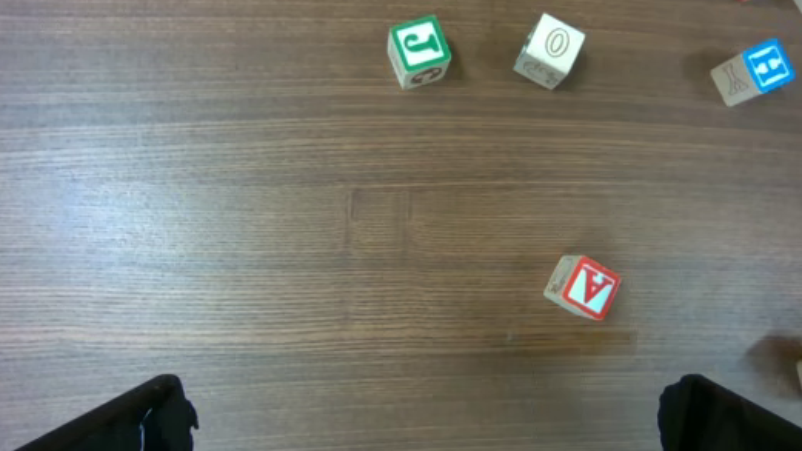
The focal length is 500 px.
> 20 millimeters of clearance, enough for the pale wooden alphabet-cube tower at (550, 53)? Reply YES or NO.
NO
